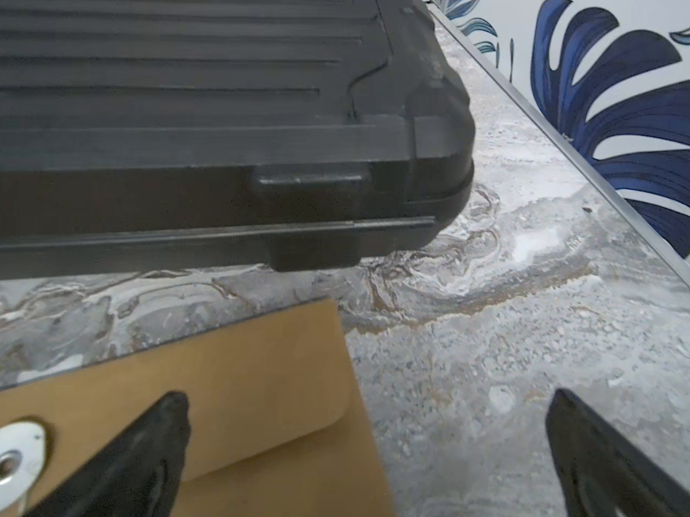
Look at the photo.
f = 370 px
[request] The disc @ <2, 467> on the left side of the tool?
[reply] yes
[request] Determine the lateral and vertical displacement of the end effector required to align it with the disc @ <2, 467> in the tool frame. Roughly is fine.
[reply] 13 cm left / 4 cm down
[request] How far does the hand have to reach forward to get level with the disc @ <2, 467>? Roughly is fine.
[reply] about 1 cm
